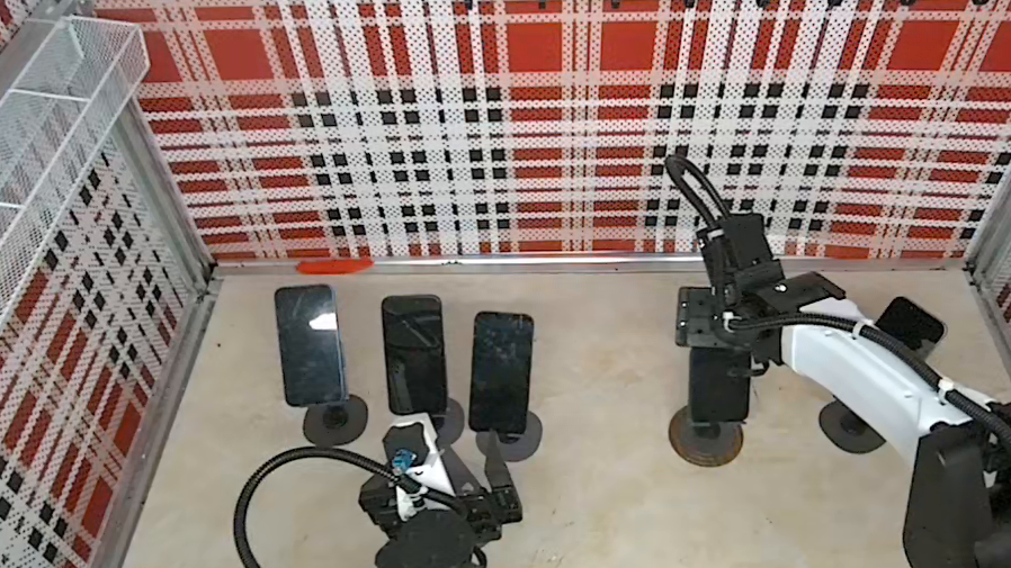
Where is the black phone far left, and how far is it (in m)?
(300, 307), 0.994 m
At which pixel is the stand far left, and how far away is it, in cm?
(337, 424), 104.1 cm
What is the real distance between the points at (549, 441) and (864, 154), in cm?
59.3
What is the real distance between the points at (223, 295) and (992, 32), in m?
1.079
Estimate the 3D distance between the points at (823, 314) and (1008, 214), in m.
0.646
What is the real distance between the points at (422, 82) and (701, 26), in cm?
35.3
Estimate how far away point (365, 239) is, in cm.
126.2
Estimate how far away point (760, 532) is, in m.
0.963
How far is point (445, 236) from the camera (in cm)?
126.8
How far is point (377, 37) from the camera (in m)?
0.995
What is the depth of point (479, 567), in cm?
61.4
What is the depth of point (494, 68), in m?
1.034
